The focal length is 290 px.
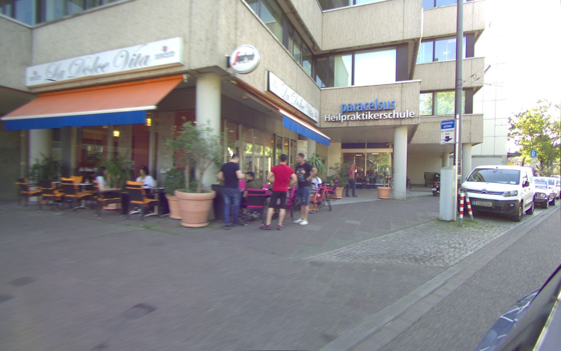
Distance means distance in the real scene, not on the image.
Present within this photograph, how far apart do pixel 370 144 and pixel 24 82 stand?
65.7ft

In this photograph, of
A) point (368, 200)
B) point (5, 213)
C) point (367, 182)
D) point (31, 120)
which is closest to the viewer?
point (5, 213)

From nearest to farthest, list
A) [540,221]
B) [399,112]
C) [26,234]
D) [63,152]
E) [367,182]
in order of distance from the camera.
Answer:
[26,234]
[540,221]
[63,152]
[399,112]
[367,182]

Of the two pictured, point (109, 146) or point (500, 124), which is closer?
point (109, 146)

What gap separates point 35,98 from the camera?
952cm

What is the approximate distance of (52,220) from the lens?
6568 mm

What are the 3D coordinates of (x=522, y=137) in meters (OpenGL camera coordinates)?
(39.13, 5.30, -46.23)

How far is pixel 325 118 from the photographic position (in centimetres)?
1512

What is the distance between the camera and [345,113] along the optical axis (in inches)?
580

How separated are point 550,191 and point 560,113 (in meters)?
48.3

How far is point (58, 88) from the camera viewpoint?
28.7ft

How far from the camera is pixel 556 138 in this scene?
160ft

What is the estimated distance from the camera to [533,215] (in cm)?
1057

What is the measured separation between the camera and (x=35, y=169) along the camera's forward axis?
30.9ft

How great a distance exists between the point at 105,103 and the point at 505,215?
42.6 ft

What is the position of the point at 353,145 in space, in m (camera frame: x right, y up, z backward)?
(6.04, 2.02, -22.69)

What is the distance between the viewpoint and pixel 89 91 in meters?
8.34

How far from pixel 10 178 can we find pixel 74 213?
6347mm

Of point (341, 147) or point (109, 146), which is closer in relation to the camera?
point (109, 146)

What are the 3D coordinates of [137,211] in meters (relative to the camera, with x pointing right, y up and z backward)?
(-3.74, -1.01, -7.76)

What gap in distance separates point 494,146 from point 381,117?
26.4 metres

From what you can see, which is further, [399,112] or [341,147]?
[341,147]

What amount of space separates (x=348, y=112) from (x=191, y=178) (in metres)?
9.98
